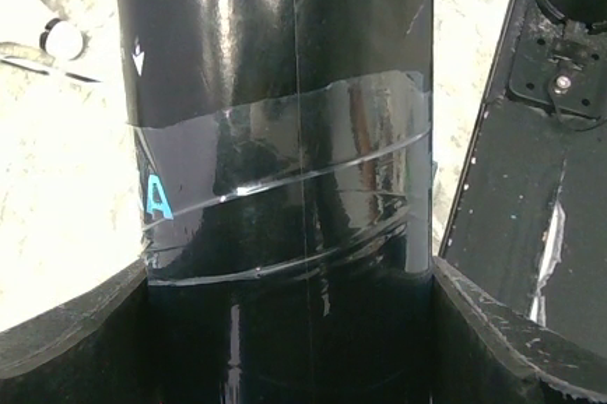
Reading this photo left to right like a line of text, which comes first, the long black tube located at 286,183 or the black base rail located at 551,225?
the long black tube
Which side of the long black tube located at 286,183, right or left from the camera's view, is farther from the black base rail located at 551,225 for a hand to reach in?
left
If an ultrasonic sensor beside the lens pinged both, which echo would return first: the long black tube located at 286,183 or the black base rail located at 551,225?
the long black tube
